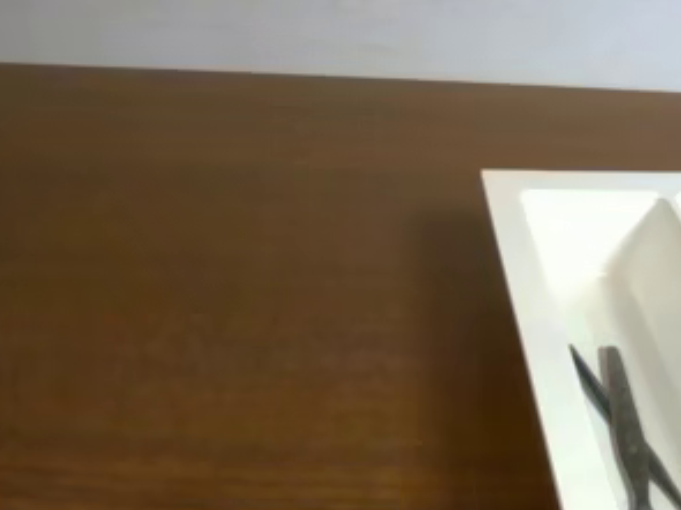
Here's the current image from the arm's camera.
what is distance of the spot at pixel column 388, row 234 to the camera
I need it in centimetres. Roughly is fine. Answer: Approx. 43 centimetres
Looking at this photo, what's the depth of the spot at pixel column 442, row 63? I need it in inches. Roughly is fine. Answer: Approx. 24 inches
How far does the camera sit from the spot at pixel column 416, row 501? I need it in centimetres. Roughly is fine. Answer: Approx. 28 centimetres
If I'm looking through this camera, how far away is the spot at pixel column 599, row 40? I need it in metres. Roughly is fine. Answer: Approx. 0.57 metres
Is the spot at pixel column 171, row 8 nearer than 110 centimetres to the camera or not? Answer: Yes
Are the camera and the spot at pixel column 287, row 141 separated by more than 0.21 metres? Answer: Yes
